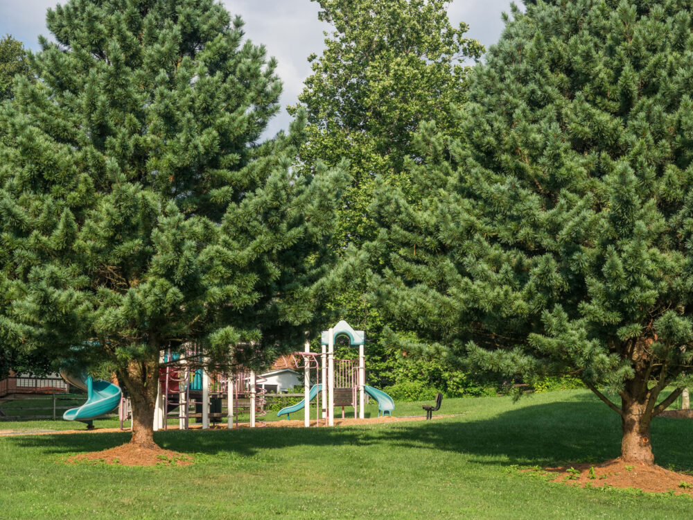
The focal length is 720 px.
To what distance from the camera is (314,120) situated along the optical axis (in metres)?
35.9

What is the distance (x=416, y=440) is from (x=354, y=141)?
20.7m

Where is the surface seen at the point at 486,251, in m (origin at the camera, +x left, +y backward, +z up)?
(-2.18, -11.30, 0.14)

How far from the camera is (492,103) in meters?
12.5

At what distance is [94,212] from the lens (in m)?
10.9

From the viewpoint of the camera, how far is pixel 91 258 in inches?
433

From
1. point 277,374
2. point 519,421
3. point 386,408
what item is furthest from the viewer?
point 277,374

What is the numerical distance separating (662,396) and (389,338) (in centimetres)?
1363

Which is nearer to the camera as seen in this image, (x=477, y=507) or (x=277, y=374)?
(x=477, y=507)

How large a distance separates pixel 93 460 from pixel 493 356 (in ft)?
22.7

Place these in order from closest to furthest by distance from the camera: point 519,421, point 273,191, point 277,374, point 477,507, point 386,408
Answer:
point 477,507, point 273,191, point 519,421, point 386,408, point 277,374

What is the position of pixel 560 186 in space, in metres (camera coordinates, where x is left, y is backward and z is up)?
(-3.31, -11.20, 1.13)

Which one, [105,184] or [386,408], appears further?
[386,408]

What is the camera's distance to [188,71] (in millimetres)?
12391

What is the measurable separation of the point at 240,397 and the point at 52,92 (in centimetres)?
1893

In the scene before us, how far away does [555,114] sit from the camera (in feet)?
38.9

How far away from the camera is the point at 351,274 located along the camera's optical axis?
12.6 meters

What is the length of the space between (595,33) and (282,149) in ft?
19.2

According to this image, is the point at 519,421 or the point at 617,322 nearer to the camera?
the point at 617,322

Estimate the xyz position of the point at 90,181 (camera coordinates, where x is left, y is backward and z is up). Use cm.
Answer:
(402, -1135, 124)

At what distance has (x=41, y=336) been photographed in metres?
11.1

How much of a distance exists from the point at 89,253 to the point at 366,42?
2742 centimetres

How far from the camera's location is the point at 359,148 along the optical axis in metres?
32.6
